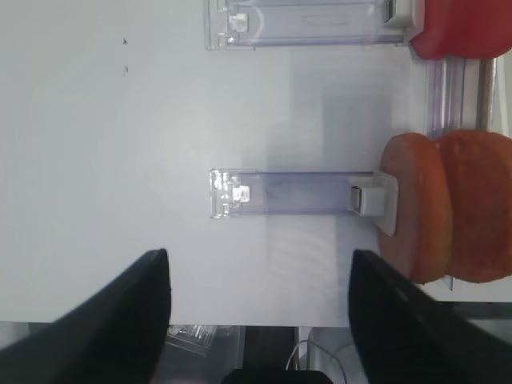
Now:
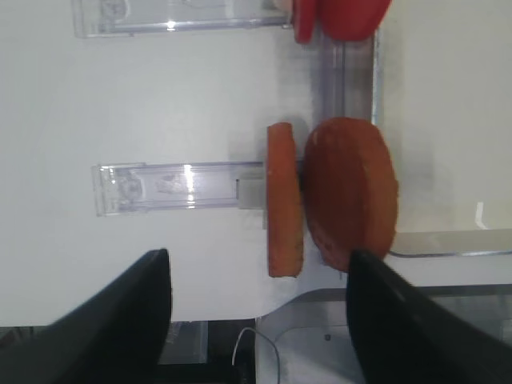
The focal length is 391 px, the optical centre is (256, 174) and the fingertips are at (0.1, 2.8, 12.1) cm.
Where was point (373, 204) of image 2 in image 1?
out of view
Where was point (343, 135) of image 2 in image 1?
[479, 147]
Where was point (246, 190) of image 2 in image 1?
[368, 198]
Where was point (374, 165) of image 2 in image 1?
out of view
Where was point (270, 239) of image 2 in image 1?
[418, 243]
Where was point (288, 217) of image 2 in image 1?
[441, 221]
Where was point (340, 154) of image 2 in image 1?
[476, 165]
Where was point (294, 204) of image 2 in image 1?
[447, 208]
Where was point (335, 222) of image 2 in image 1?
[465, 232]
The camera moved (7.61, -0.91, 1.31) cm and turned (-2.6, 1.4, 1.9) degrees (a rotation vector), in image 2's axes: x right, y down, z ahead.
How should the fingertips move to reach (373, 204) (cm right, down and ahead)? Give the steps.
In image 1: out of view, so can't triangulate
Depth by eye ≈ 20.0 cm
Right of the camera = (x − centre x) × depth ÷ focal length = (373 − 256) × 20.0 ÷ 391 = 6.0 cm
Down from the camera = (y − centre y) × depth ÷ focal length = (204 − 174) × 20.0 ÷ 391 = 1.5 cm
From the fingertips = (right, down, depth) − fingertips = (6.0, 1.5, 20.0) − (0.1, 2.8, 12.1) = (5.9, -1.3, 7.9) cm
Would the fingertips close on that exact spot? no
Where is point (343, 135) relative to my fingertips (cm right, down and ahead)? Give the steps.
In image 1: (479, 147)
Lens distortion: small
Without the rotation = (479, 147) rotated by (2.6, -1.4, -1.9) degrees = (466, 122)
Disparity in x = 466 − 343 = 123 px
Pixels from centre = 466 − 256 = 210 px
Depth = (focal length × move right − pixels from centre × move ahead) ÷ disparity = (391 × 7.61 − 210 × 1.31) ÷ 123 = (2975.51 − 275.1) ÷ 123 = 2700.41 ÷ 123 = 22.0 cm
Right of the camera = (x − centre x) × depth ÷ focal length = (343 − 256) × 22.0 ÷ 391 = 4.9 cm
Down from the camera = (y − centre y) × depth ÷ focal length = (135 − 174) × 22.0 ÷ 391 = -2.2 cm
From the fingertips = (right, down, depth) − fingertips = (4.9, -2.2, 22.0) − (0.1, 2.8, 12.1) = (4.8, -5.0, 9.9) cm
Would the fingertips close on that exact spot? no
